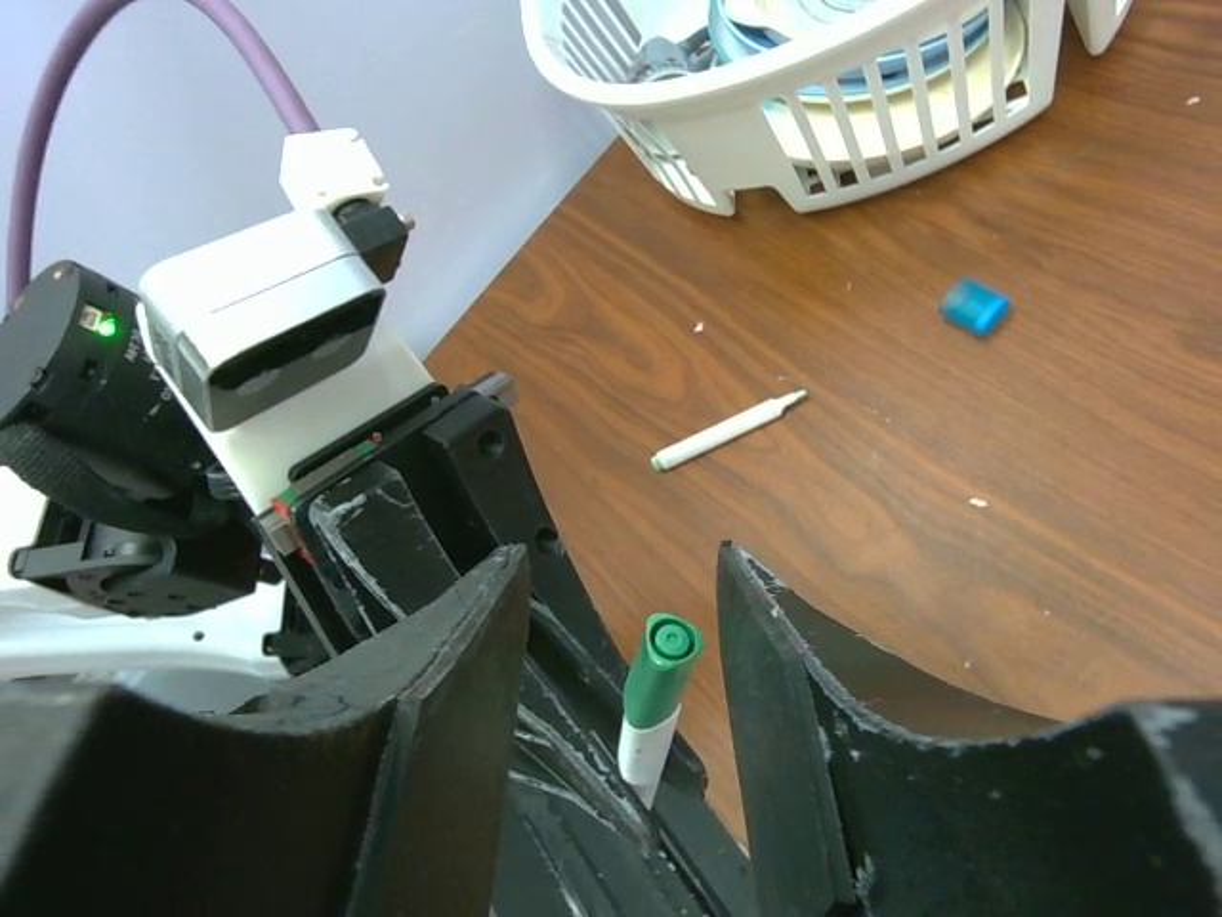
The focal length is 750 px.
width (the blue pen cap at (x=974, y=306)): 32 mm
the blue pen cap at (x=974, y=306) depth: 436 mm
